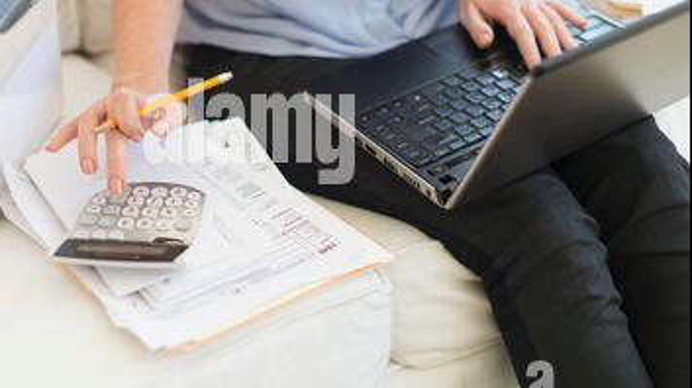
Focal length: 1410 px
Looking through the camera, the yellow pencil is about 1.3 m away.
The distance of the stack of paper at (226,247) from the laptop keyboard at (453,108) is about 0.3 m.
The length of the stack of paper at (226,247) is about 0.4 m.
Width-wise, the stack of paper at (226,247) comes in at 0.2 m.
The range from the camera to the stack of paper at (226,247) is 1.3 m.
The distance between the lens and the calculator is 1.3 m.
